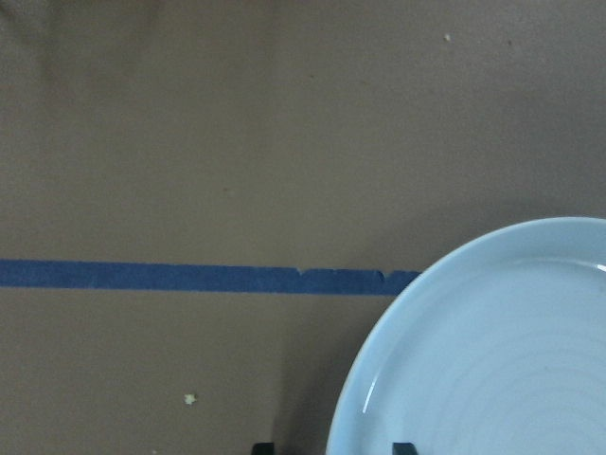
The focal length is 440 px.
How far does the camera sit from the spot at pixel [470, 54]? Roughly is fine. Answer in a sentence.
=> The z-distance from the camera to the spot at pixel [470, 54] is 19cm.
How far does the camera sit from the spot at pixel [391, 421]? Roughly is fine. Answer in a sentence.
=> The z-distance from the camera to the spot at pixel [391, 421] is 16cm.
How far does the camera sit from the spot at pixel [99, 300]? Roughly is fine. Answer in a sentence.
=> The z-distance from the camera to the spot at pixel [99, 300] is 16cm.
